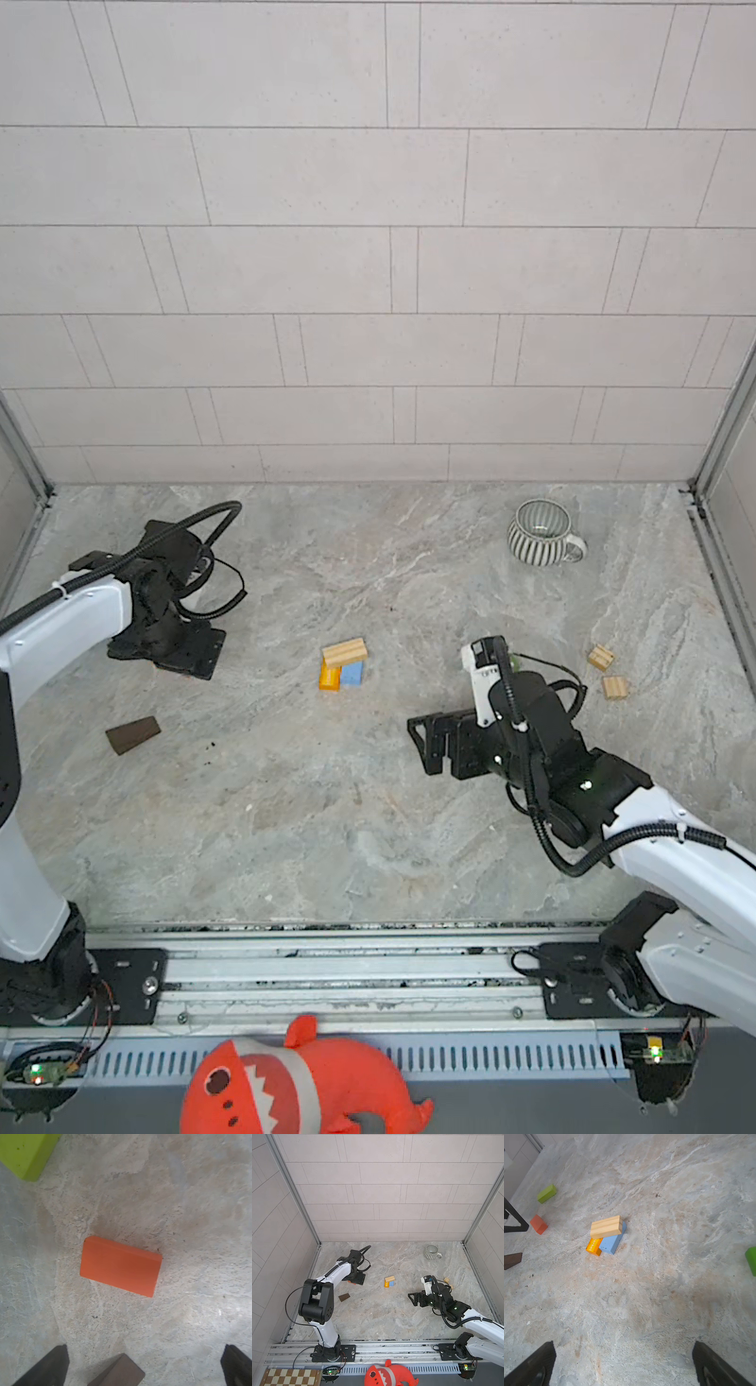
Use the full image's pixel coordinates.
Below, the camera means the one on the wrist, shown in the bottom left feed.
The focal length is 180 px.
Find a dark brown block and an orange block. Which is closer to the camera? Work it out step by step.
Dark brown block: at (114, 1379), depth ≈ 16.9 cm
Orange block: at (121, 1265), depth ≈ 13.6 cm
Depths: 13.6 < 16.9
Closer to the camera: orange block
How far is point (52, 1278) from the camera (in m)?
0.164
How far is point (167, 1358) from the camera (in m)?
0.167
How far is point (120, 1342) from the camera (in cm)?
17.0
